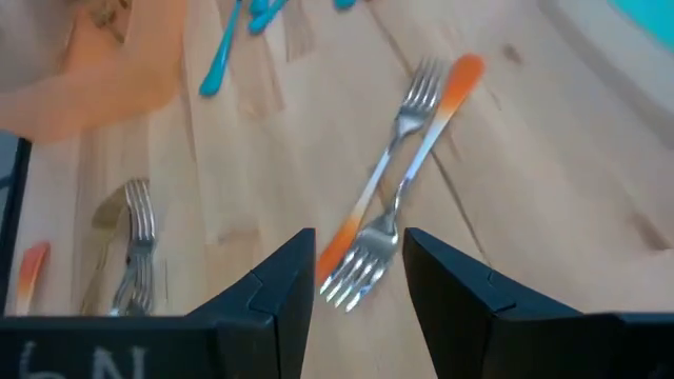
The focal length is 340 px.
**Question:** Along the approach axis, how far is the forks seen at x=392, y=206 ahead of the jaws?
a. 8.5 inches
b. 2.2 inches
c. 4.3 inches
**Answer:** c. 4.3 inches

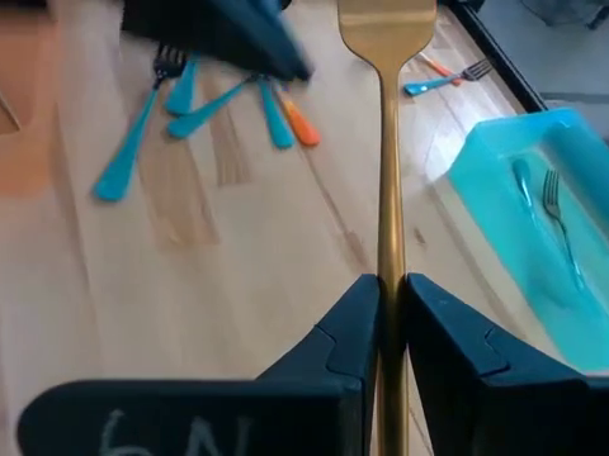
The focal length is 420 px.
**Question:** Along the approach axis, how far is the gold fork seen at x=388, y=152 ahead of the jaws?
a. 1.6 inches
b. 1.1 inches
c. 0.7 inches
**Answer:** c. 0.7 inches

